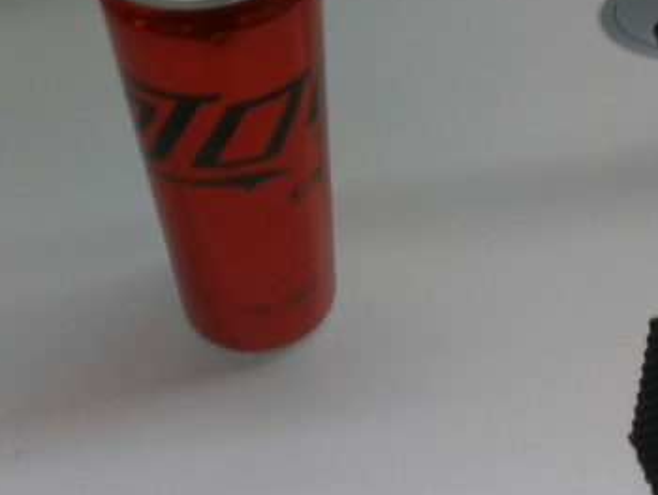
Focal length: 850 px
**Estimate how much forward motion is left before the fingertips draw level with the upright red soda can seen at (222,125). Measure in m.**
In the pointing direction, the distance still to close between the jaws and the upright red soda can seen at (222,125) is 0.081 metres.

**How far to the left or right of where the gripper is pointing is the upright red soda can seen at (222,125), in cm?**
For the fingers to line up with the upright red soda can seen at (222,125), the hand should shift 1.3 centimetres to the left.

